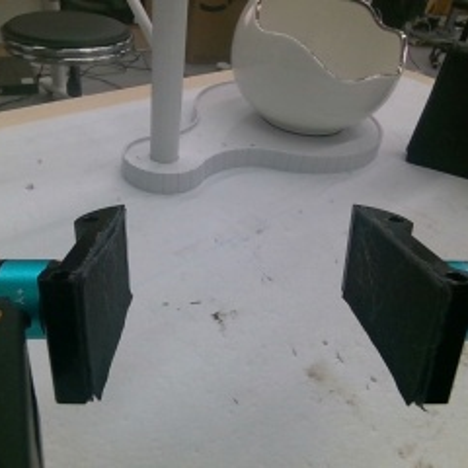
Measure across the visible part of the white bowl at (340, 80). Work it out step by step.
Real size ≈ 13.1 cm
Opposite edges: (233, 67), (402, 67)
Size in pixels = 402 - 233 = 169 px
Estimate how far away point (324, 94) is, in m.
0.302
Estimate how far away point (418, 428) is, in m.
0.170
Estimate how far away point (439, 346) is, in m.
0.074
